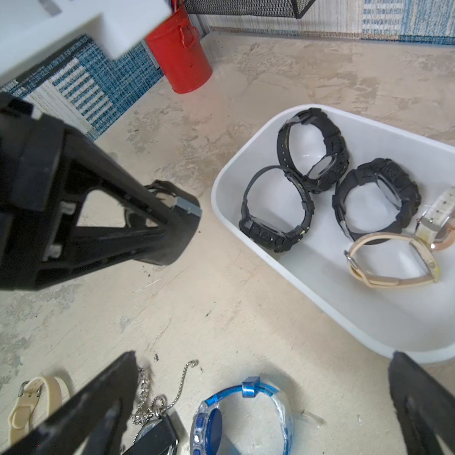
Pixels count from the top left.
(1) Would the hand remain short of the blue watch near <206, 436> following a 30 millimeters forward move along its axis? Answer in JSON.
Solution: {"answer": true}
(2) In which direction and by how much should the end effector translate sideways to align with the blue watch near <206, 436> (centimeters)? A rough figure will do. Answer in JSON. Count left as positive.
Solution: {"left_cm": 4}
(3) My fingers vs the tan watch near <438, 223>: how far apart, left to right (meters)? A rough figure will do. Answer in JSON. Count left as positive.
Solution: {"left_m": -0.14}
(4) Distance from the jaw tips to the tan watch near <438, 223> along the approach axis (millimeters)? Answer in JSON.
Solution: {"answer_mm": 118}
